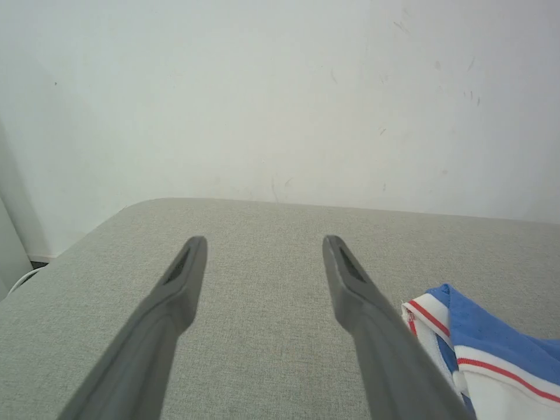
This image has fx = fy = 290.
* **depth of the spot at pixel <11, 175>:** 79.9 cm
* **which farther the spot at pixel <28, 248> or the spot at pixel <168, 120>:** the spot at pixel <28, 248>
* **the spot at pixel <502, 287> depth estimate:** 32.3 cm
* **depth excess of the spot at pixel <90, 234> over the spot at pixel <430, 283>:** 14.0 cm
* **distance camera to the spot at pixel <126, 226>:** 48.0 cm
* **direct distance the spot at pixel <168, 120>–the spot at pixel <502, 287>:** 68.8 cm
